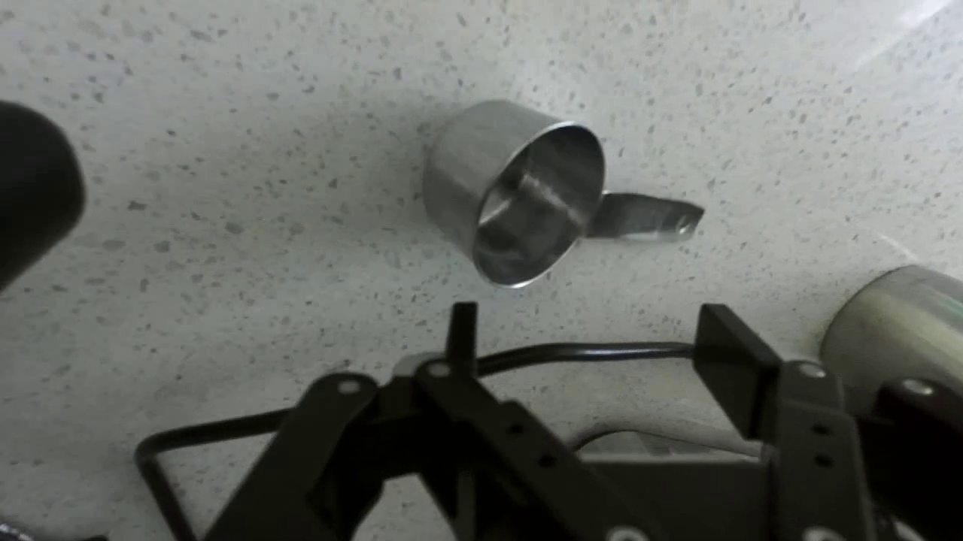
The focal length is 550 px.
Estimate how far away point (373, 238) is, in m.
0.197
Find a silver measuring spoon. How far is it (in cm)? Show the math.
Position in the image: (461, 174)
Edge pixels: (493, 284), (597, 138)
Apparent size = √((597 - 493)² + (284 - 138)²) = 179 px
Actual size ≈ 5.8 cm
Distance = focal length · actual size / apparent size = 550 · 5.8 / 179 = 17.8 cm
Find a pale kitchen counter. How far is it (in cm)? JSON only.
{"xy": [247, 134], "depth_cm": 16.9}
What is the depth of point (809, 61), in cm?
20.9
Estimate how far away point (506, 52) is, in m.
0.177
